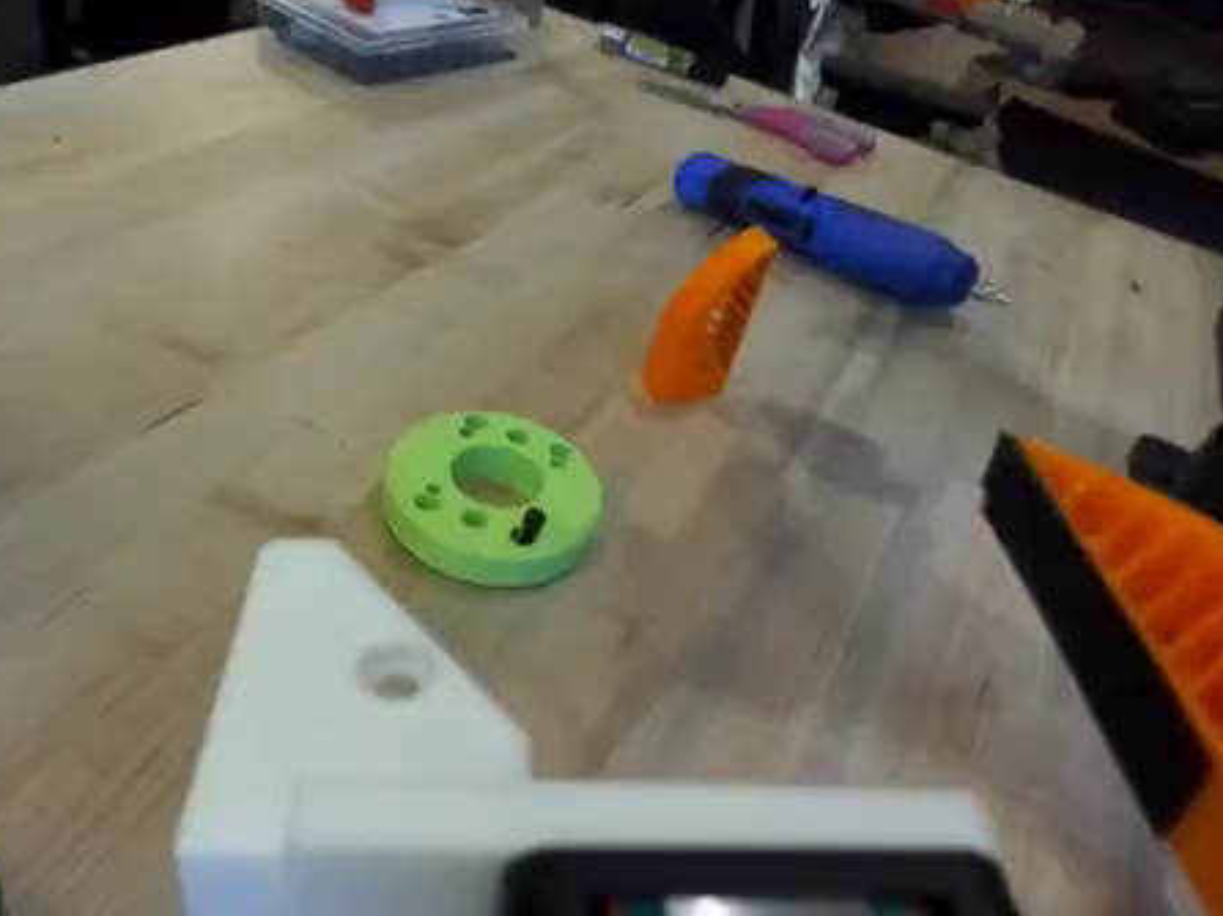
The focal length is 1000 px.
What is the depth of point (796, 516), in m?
0.449
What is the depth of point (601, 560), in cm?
40.2
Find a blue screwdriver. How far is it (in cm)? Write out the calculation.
Location: (865, 245)
Opposite edges: (675, 181), (1011, 300)
Span in pixels = sqrt((1011 - 675)^2 + (300 - 181)^2) = 356 px
True span ≈ 24.1 cm
Distance = focal length * true span / span in pixels = 1000 * 24.1 / 356 = 67.7 cm
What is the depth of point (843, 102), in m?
1.448
